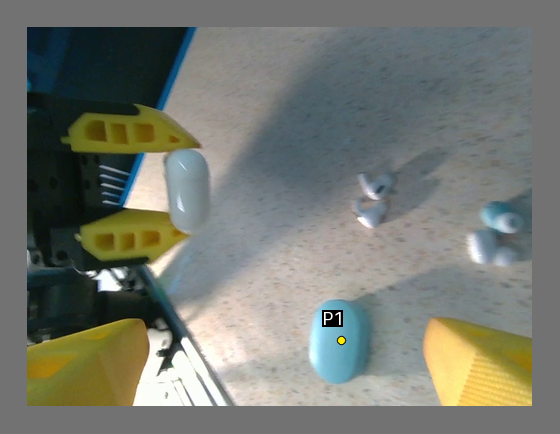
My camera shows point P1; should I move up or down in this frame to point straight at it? down
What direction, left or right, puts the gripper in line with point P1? right
